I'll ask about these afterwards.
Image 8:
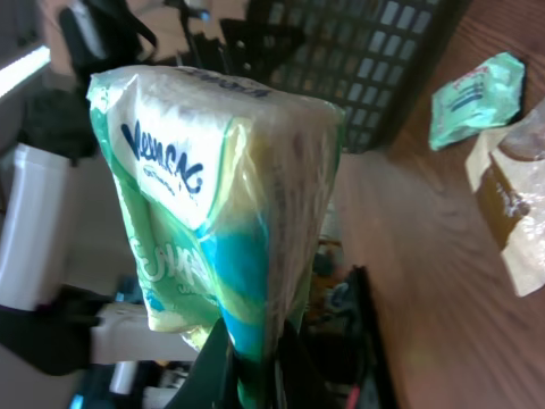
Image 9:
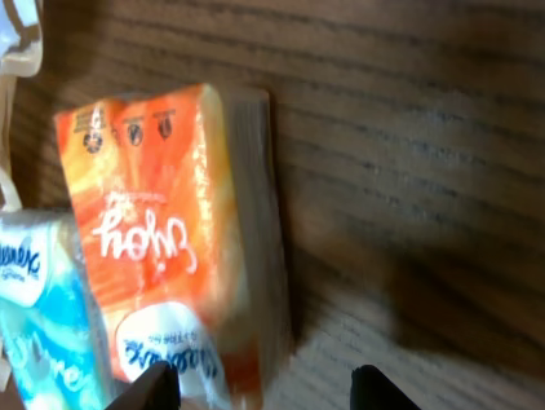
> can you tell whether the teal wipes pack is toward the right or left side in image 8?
Right.
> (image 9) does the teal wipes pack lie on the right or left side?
Left.
